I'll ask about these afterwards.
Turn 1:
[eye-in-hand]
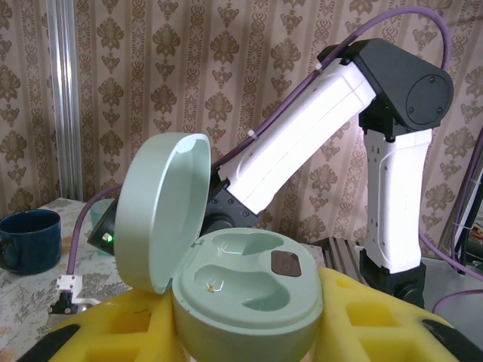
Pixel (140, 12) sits 26.7 inches from the camera.
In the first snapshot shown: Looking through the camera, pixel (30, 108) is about 26.4 inches away.
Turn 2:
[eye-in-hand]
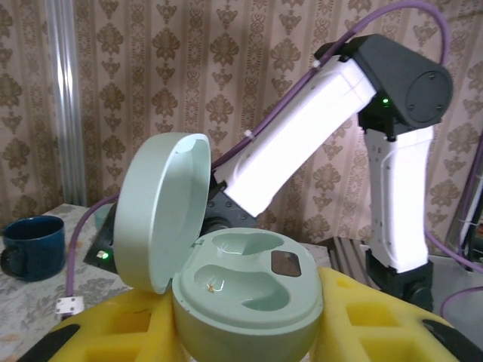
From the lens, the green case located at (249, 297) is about 2.8 inches away.
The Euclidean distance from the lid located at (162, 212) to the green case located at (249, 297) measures 1.2 inches.
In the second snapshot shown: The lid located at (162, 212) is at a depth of 3.0 inches.
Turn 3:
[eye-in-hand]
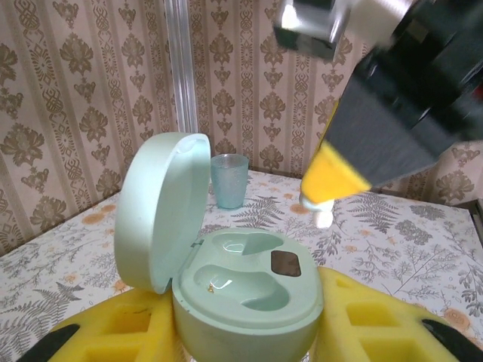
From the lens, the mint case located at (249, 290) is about 2.8 inches away.
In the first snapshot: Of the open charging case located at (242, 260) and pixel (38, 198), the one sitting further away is pixel (38, 198).
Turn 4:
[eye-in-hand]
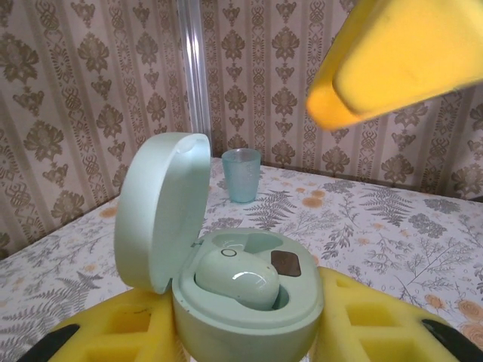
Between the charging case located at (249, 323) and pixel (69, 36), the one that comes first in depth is the charging case located at (249, 323).
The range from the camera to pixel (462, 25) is 2.6 inches.
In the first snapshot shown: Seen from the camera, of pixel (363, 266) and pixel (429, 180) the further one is pixel (429, 180).
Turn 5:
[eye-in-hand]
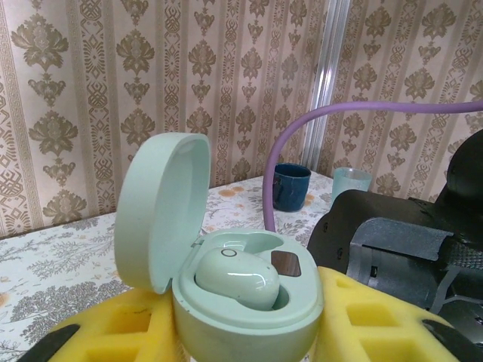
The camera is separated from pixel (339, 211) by 6.7 inches.
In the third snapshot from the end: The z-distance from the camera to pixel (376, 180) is 5.8 inches.
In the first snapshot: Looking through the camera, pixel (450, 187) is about 27.3 inches away.
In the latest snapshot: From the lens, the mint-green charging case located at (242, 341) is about 2.3 inches away.
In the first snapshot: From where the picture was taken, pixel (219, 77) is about 27.4 inches away.
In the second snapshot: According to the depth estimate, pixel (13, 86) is 24.3 inches from the camera.
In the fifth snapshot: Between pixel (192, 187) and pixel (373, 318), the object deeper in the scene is pixel (192, 187).
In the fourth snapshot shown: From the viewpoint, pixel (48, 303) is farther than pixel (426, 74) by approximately 12.4 inches.
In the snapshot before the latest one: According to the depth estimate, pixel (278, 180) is 27.3 inches from the camera.
